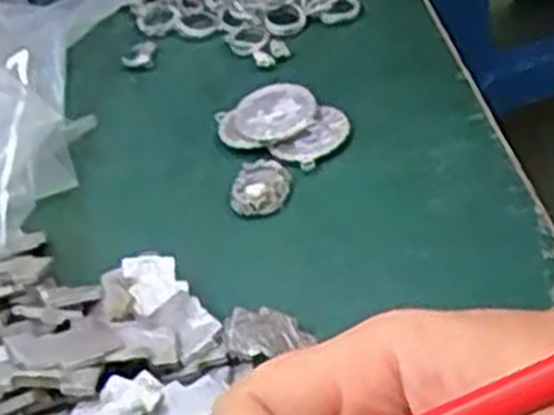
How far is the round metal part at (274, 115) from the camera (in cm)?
44.9
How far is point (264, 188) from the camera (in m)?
0.422
